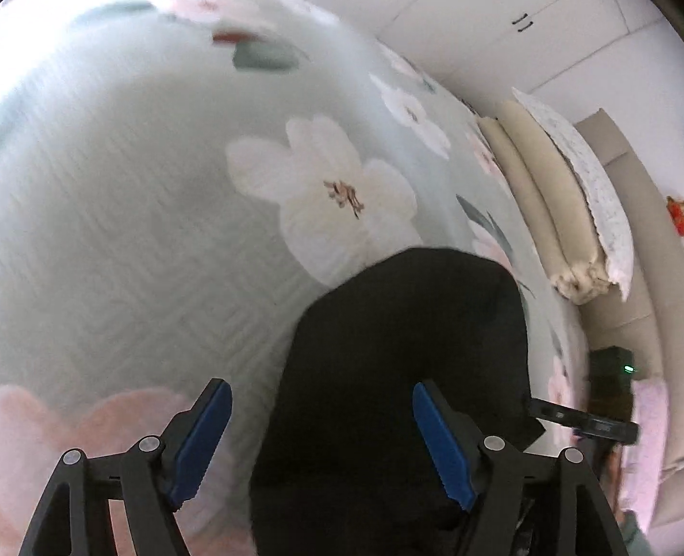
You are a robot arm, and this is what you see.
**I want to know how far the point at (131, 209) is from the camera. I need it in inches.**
4.9 inches

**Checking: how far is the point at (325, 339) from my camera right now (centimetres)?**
16.1 centimetres

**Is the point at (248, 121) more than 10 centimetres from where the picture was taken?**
yep

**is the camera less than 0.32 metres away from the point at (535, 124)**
nope

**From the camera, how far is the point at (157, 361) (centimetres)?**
10.9 centimetres

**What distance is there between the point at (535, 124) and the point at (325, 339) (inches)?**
36.2 inches

